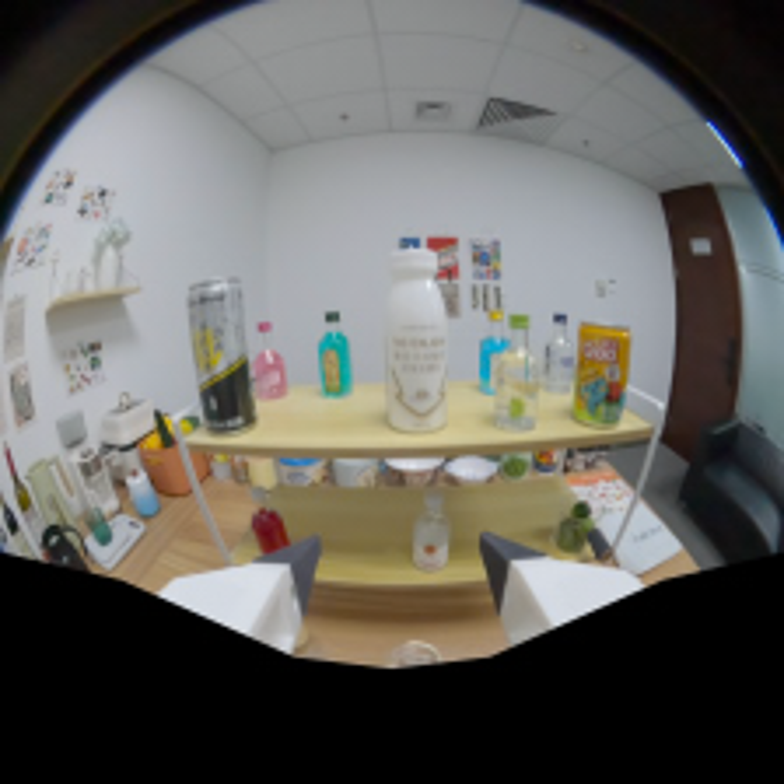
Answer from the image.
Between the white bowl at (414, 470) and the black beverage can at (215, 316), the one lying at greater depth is the white bowl.
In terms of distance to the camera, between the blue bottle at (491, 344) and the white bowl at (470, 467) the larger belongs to the white bowl.
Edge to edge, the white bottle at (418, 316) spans 4.7 cm.
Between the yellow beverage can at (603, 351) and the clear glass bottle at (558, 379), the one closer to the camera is the yellow beverage can.
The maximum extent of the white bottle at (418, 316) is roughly 14.7 cm.
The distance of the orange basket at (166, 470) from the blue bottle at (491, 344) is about 80.5 cm.
